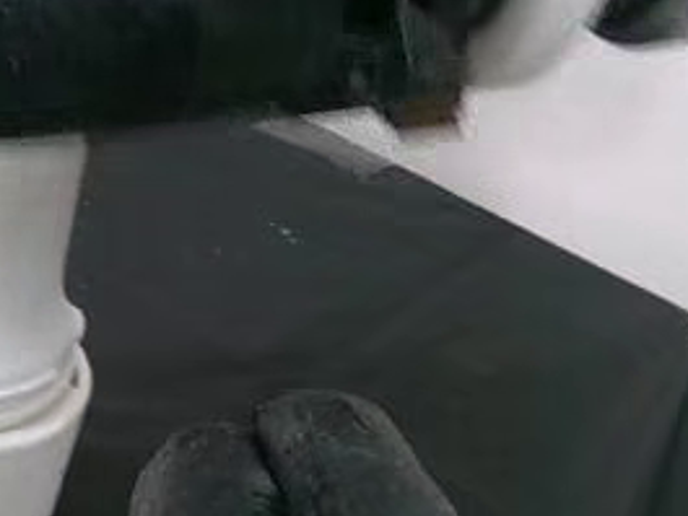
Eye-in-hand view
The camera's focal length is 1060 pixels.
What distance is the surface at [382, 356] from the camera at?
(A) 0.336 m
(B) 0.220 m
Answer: (A)
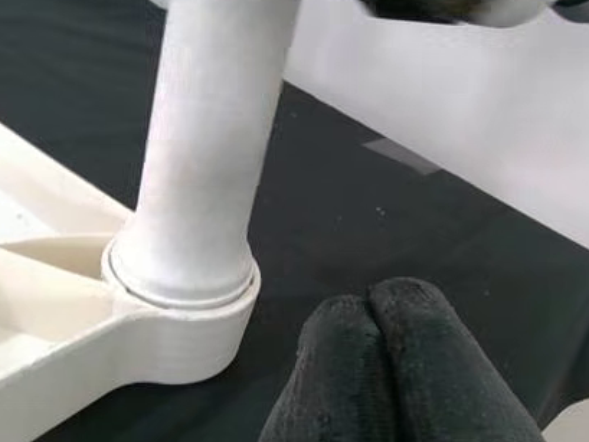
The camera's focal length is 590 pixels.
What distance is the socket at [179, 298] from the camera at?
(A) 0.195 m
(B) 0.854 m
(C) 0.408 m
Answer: (A)
